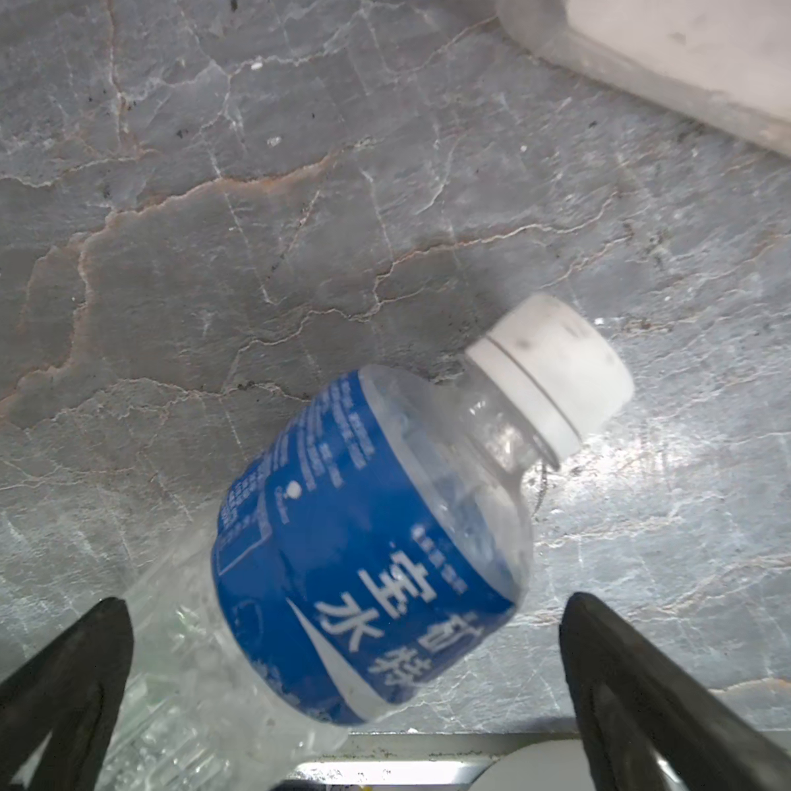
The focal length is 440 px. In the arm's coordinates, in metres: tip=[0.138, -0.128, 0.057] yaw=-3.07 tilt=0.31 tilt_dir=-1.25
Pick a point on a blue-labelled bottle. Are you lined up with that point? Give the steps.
Blue-labelled bottle: at (363, 564)
Spot straight below the gripper: (344, 630)
Error right in the image: about 0.004 m
Error up in the image: about 0.020 m
Image right, in the arm's axes = (cos(yaw), sin(yaw)) = (cos(-3.07), sin(-3.07)) = (-0.997, -0.072)
Image up, in the arm's axes = (-sin(yaw), cos(yaw)) = (0.072, -0.997)
Move = error right * image right + error up * image up = 0.004 * (-0.997, -0.072) + 0.020 * (0.072, -0.997) = (-0.003, -0.020) m
Goal = tip + move = (0.138, -0.128) + (-0.003, -0.020) = (0.135, -0.148) m
Length of the move = sqrt((-0.003)^2 + (-0.020)^2) = 0.02022 m
Lined up (within 0.02 m)? 0.02022 >= 0.02, so no
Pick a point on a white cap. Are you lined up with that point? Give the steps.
White cap: at (543, 355)
Spot straight below the gripper: (344, 630)
Error right in the image: about 0.042 m
Error up in the image: about 0.054 m
Image right, in the arm's axes = (cos(yaw), sin(yaw)) = (cos(-3.07), sin(-3.07)) = (-0.997, -0.072)
Image up, in the arm's axes = (-sin(yaw), cos(yaw)) = (0.072, -0.997)
Move = error right * image right + error up * image up = 0.042 * (-0.997, -0.072) + 0.054 * (0.072, -0.997) = (-0.038, -0.057) m
Goal = tip + move = (0.138, -0.128) + (-0.038, -0.057) = (0.100, -0.185) m
Length of the move = sqrt((-0.038)^2 + (-0.057)^2) = 0.069 m
Lined up (within 0.02 m)? 0.069 >= 0.02, so no
